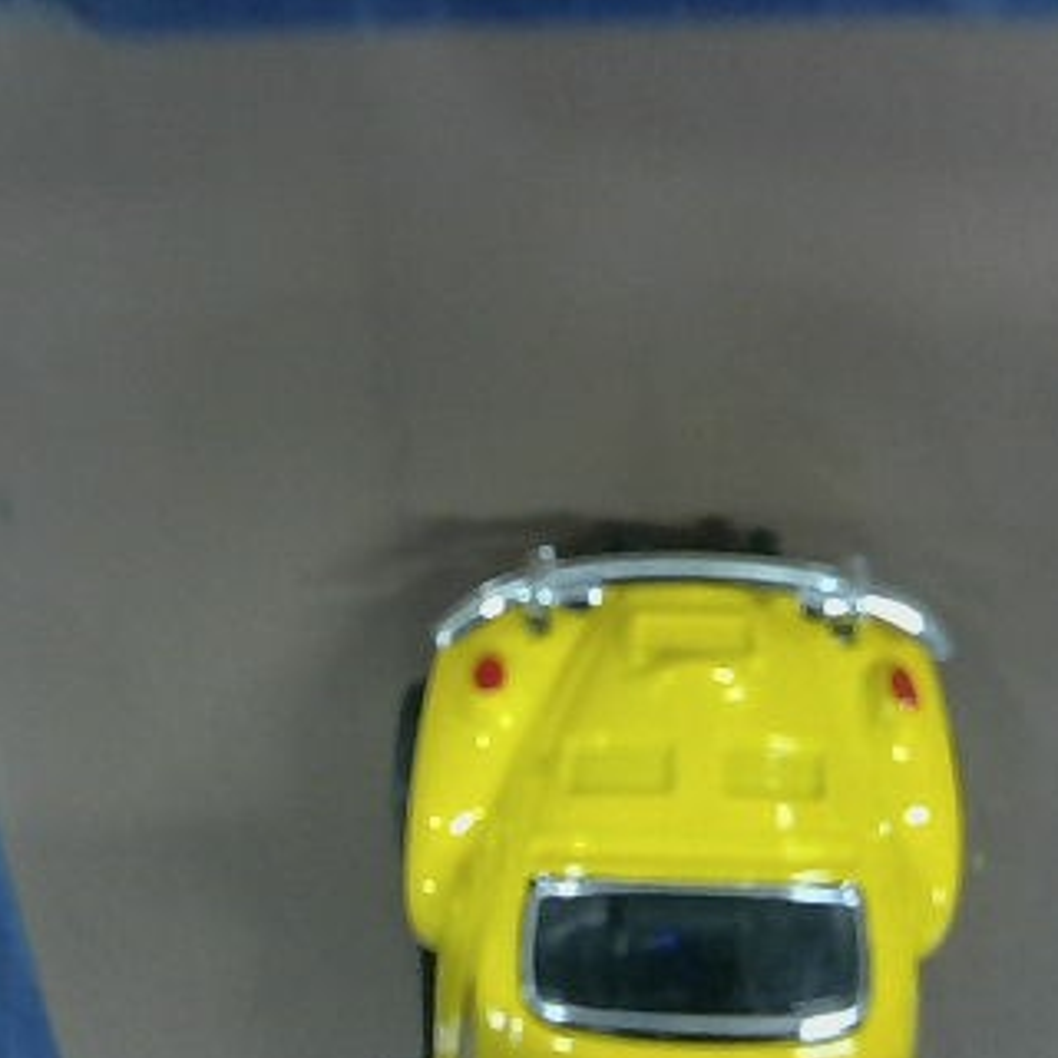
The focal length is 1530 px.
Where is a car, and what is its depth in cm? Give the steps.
Location: (689, 801)
Edge pixels: (431, 973), (917, 973)
Apparent size = 917 - 431 = 486 px
True size: about 4.0 cm
Depth = focal length * true size / apparent size = 1530 * 4.0 / 486 = 12.6 cm
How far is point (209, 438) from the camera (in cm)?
13.6
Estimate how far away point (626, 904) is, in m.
0.120
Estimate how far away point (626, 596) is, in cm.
12.9
